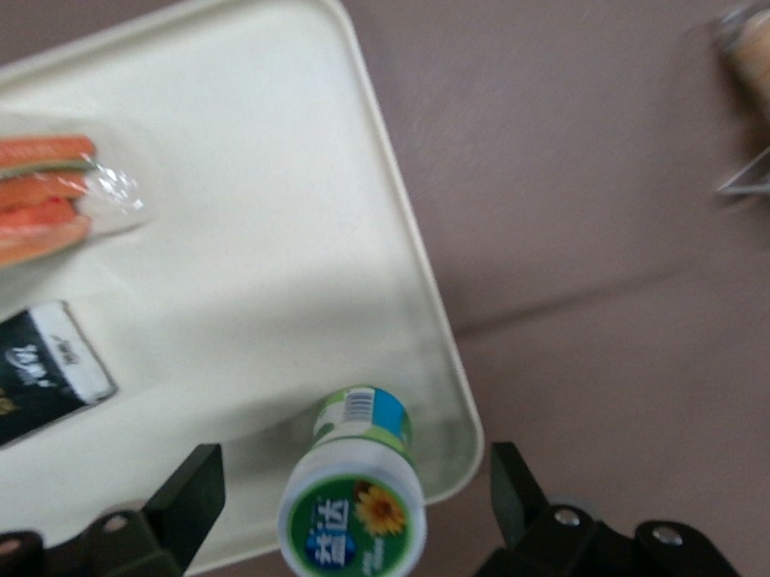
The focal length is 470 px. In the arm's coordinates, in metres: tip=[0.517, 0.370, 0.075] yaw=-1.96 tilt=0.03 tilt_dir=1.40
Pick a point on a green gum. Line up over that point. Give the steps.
Green gum: at (356, 495)
Going straight down, the gripper lands at: (375, 375)
Offset right in the picture ≈ -0.003 m
Offset up in the picture ≈ -0.017 m
Picture right, in the arm's axes = (cos(yaw), sin(yaw)) = (cos(-1.96), sin(-1.96)) = (-0.379, -0.925)
Picture up, in the arm's axes = (-sin(yaw), cos(yaw)) = (0.925, -0.379)
Move = offset right × picture right + offset up × picture up = -0.003 × (-0.379, -0.925) + (-0.017) × (0.925, -0.379) = (-0.015, 0.009) m
Goal = tip + move = (0.517, 0.370) + (-0.015, 0.009) = (0.502, 0.379) m
Distance to move = √((-0.015)² + 0.009²) = 0.017 m
Lined up already (within 0.02 m)? 0.017 < 0.02, so yes
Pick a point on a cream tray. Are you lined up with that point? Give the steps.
Cream tray: at (277, 180)
Going straight down, the gripper lands at: (375, 375)
Offset right in the picture ≈ -0.044 m
Offset up in the picture ≈ 0.097 m
Picture right, in the arm's axes = (cos(yaw), sin(yaw)) = (cos(-1.96), sin(-1.96)) = (-0.379, -0.925)
Picture up, in the arm's axes = (-sin(yaw), cos(yaw)) = (0.925, -0.379)
Move = offset right × picture right + offset up × picture up = -0.044 × (-0.379, -0.925) + 0.097 × (0.925, -0.379) = (0.106, 0.004) m
Goal = tip + move = (0.517, 0.370) + (0.106, 0.004) = (0.623, 0.374) m
Distance to move = √(0.106² + 0.004²) = 0.106 m
Lined up (within 0.02 m)? 0.106 ≥ 0.02, so no
